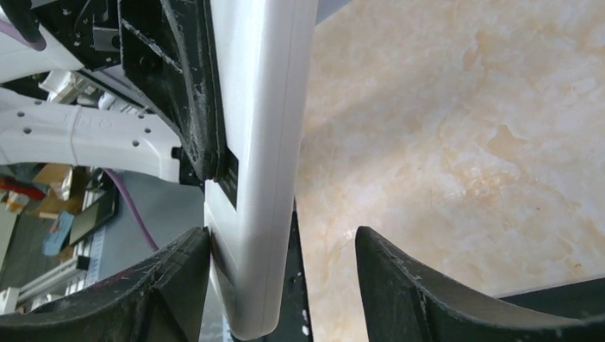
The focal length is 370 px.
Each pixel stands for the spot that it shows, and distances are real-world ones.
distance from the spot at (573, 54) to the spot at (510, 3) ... 10 centimetres
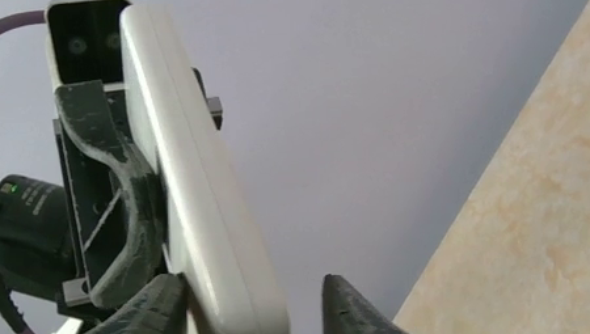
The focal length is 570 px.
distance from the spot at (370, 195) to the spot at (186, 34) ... 32 centimetres
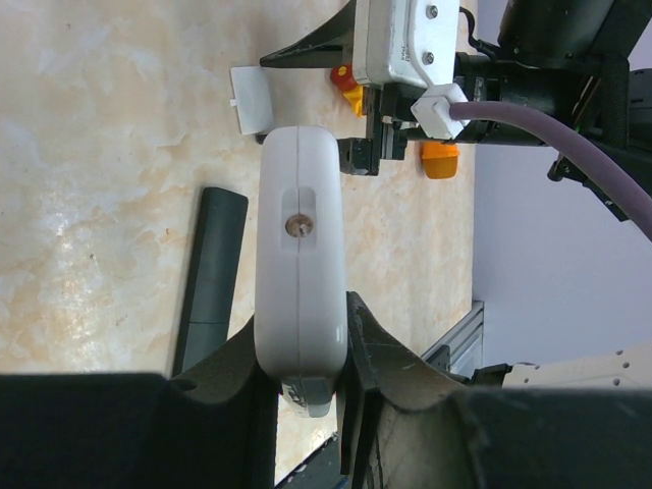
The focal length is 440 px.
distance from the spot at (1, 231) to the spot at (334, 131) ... 30 centimetres
